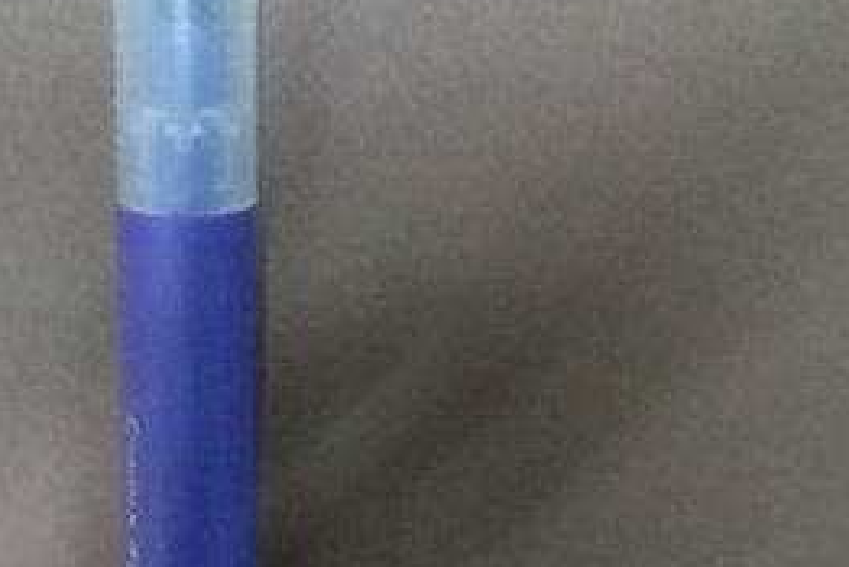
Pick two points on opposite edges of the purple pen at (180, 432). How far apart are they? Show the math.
Actual size ≈ 1.4 cm
Edge pixels: (124, 432), (257, 432)
Size in pixels = 257 − 124 = 133 px
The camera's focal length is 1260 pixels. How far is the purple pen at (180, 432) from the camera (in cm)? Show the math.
Distance from the camera = focal length × actual size / size in pixels = 1260 × 1.4 / 133 = 13.3 cm
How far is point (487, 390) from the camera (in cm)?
14.5
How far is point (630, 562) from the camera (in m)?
0.15
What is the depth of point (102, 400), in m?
0.14
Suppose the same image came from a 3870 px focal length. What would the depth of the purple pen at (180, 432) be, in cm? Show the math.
Distance from the camera = focal length × actual size / size in pixels = 3870 × 1.4 / 133 = 40.7 cm
